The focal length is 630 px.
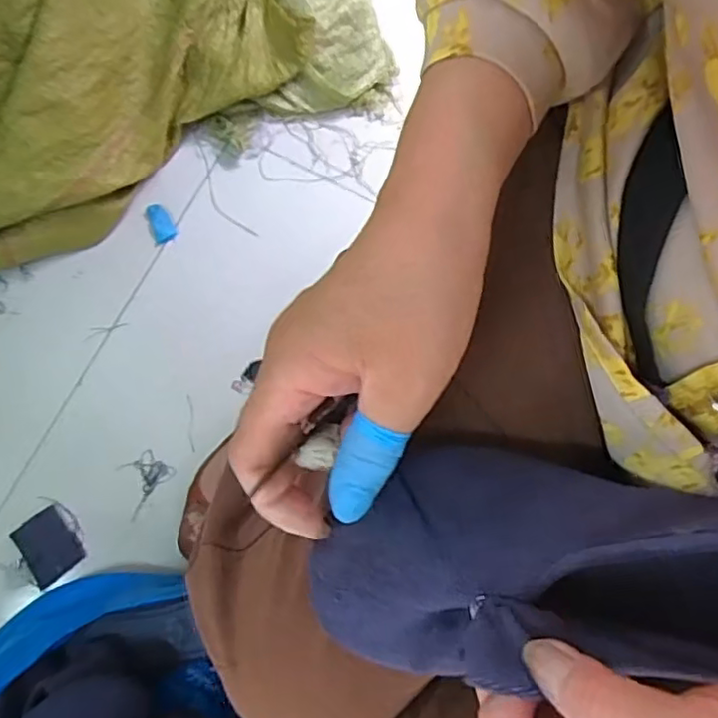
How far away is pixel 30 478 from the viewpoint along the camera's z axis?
0.757 m

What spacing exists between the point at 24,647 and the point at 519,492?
0.609 m

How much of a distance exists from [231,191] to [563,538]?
0.700m

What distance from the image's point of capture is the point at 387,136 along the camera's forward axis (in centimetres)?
85.0

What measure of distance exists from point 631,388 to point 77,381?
0.694m

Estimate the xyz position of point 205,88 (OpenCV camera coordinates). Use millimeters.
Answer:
(-196, -347, 808)

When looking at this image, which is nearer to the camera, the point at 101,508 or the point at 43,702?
the point at 43,702

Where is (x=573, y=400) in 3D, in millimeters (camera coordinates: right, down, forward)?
(100, 19, 294)

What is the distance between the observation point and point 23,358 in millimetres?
784

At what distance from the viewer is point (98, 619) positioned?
64.6 cm

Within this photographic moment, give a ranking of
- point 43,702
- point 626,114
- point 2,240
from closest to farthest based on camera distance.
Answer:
1. point 626,114
2. point 43,702
3. point 2,240

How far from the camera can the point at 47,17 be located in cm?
69.5

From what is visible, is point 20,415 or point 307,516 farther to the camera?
point 20,415

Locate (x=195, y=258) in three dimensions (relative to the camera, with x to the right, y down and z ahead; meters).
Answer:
(-0.208, -0.128, 0.806)

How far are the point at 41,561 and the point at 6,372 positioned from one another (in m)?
0.233

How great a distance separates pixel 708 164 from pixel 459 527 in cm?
16.1

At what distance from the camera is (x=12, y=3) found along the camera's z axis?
696mm

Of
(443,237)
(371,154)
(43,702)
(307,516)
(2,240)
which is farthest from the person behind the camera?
(371,154)

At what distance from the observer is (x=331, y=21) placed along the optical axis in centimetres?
81.8

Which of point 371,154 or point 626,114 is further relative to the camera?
point 371,154

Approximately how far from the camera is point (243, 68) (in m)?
0.792

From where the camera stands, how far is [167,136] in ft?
2.652

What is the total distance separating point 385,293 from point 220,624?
19.3cm
